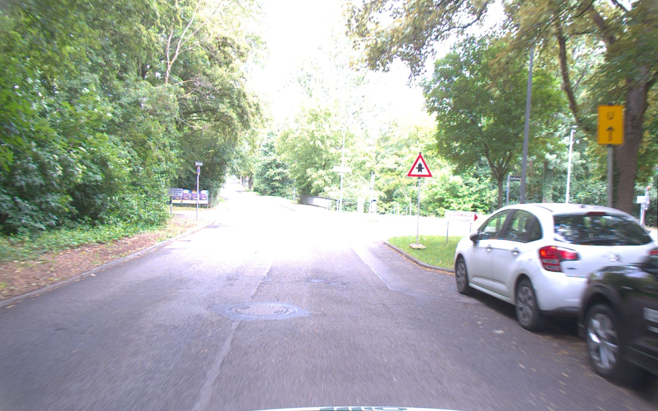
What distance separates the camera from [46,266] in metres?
10.1

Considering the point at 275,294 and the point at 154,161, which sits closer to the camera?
the point at 275,294

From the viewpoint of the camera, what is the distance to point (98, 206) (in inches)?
634

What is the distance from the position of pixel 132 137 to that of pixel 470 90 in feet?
41.9

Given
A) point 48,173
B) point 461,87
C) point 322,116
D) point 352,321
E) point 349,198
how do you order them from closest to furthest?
point 352,321
point 48,173
point 461,87
point 349,198
point 322,116

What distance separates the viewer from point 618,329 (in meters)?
4.89

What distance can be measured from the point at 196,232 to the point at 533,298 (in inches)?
690

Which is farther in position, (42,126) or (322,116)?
(322,116)

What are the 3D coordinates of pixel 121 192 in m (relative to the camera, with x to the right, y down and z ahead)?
(-6.43, -0.27, 16.68)

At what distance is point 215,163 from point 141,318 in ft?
129

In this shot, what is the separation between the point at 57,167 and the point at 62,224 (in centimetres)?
311

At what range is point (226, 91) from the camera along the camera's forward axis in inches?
1033

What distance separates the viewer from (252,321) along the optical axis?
665cm

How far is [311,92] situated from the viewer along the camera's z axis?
6717 cm

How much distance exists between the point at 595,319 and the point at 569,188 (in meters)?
44.7

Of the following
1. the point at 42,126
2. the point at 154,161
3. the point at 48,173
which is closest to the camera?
the point at 42,126

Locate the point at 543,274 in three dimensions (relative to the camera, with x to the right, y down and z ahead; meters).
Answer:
(2.47, 0.82, 6.56)

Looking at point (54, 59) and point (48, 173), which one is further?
point (48, 173)

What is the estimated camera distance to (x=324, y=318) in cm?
702

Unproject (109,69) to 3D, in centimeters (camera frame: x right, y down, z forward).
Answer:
(-684, -386, 1681)

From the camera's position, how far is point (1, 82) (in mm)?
12361

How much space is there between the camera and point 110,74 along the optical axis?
17158 millimetres

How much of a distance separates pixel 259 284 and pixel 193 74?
59.9ft
